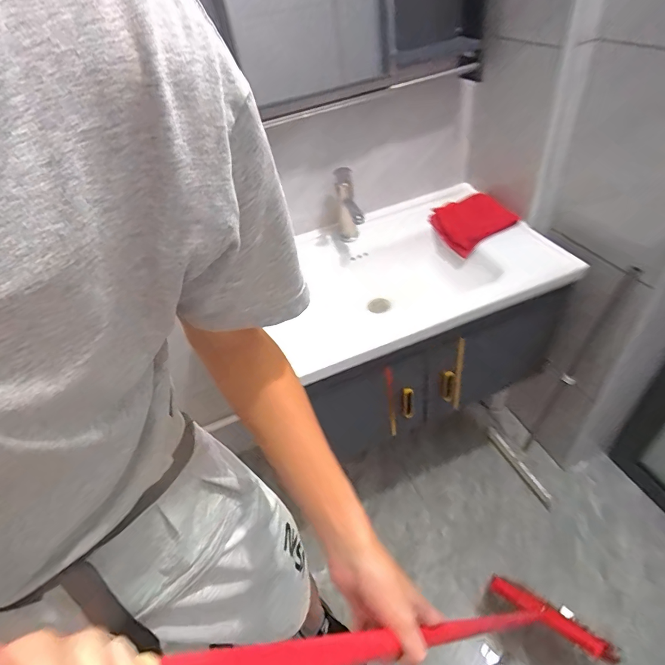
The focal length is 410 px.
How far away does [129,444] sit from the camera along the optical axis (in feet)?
1.080

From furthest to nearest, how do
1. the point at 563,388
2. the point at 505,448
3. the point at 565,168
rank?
1. the point at 505,448
2. the point at 563,388
3. the point at 565,168

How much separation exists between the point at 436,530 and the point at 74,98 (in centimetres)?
138.9

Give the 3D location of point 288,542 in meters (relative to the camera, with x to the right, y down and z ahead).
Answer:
(-0.068, 0.329, 0.634)

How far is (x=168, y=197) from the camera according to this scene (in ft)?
0.668

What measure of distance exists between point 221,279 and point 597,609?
141.9 cm

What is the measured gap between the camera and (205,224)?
0.722 ft

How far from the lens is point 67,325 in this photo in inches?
8.11

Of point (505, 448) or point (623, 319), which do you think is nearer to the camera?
point (623, 319)

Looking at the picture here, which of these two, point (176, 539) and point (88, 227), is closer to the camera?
point (88, 227)

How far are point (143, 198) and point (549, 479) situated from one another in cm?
152.2

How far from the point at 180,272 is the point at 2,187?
84mm

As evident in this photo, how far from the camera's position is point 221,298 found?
0.300 meters

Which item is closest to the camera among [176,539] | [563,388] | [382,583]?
[382,583]

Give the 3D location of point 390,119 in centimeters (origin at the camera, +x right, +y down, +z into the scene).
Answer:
(15.8, -57.0, 109.6)

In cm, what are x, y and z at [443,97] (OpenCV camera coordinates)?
(27.8, -58.7, 101.6)

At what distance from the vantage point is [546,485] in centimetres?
135.0

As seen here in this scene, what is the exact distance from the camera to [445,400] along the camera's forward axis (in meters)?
1.009

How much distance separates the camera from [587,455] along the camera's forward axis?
1.396 meters

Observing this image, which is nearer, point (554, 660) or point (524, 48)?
point (524, 48)

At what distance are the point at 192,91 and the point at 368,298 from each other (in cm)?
90.6

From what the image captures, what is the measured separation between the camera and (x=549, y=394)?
1264mm

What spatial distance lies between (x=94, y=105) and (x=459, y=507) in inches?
59.32
